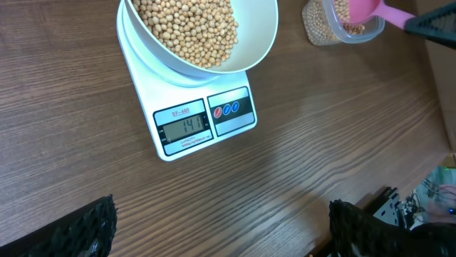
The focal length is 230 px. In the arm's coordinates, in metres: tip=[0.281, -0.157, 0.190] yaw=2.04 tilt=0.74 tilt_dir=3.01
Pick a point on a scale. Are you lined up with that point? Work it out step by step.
Scale: pixel (198, 109)
Spot straight below the gripper: (148, 176)
Gap right in the image ≈ 0.054 m
Gap up in the image ≈ 0.085 m
Image right, in the arm's axes = (cos(yaw), sin(yaw)) = (cos(2.04), sin(2.04)) = (-0.452, 0.892)
Image up, in the arm's axes = (-sin(yaw), cos(yaw)) = (-0.892, -0.452)
Move = gap right × image right + gap up × image up = 0.054 × (-0.452, 0.892) + 0.085 × (-0.892, -0.452) = (-0.100, 0.010) m
Target = tip + move = (0.281, -0.157) + (-0.100, 0.010) = (0.181, -0.147) m
Distance to move = √((-0.100)² + 0.010²) = 0.100 m
Lined up (within 0.02 m)? 0.100 ≥ 0.02, so no
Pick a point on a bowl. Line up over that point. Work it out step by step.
Bowl: pixel (255, 14)
Spot straight below the gripper: (148, 176)
Gap right in the image ≈ 0.104 m
Gap up in the image ≈ 0.199 m
Image right, in the arm's axes = (cos(yaw), sin(yaw)) = (cos(2.04), sin(2.04)) = (-0.452, 0.892)
Image up, in the arm's axes = (-sin(yaw), cos(yaw)) = (-0.892, -0.452)
Move = gap right × image right + gap up × image up = 0.104 × (-0.452, 0.892) + 0.199 × (-0.892, -0.452) = (-0.225, 0.003) m
Target = tip + move = (0.281, -0.157) + (-0.225, 0.003) = (0.056, -0.154) m
Distance to move = √((-0.225)² + 0.003²) = 0.225 m
Lined up already (within 0.02 m)? 0.225 ≥ 0.02, so no
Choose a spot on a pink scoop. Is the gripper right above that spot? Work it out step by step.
Pink scoop: pixel (393, 16)
Spot straight below the gripper: (148, 176)
Gap right in the image ≈ 0.328 m
Gap up in the image ≈ 0.243 m
Image right, in the arm's axes = (cos(yaw), sin(yaw)) = (cos(2.04), sin(2.04)) = (-0.452, 0.892)
Image up, in the arm's axes = (-sin(yaw), cos(yaw)) = (-0.892, -0.452)
Move = gap right × image right + gap up × image up = 0.328 × (-0.452, 0.892) + 0.243 × (-0.892, -0.452) = (-0.365, 0.183) m
Target = tip + move = (0.281, -0.157) + (-0.365, 0.183) = (-0.084, 0.026) m
Distance to move = √((-0.365)² + 0.183²) = 0.408 m
Lined up (within 0.02 m)? 0.408 ≥ 0.02, so no
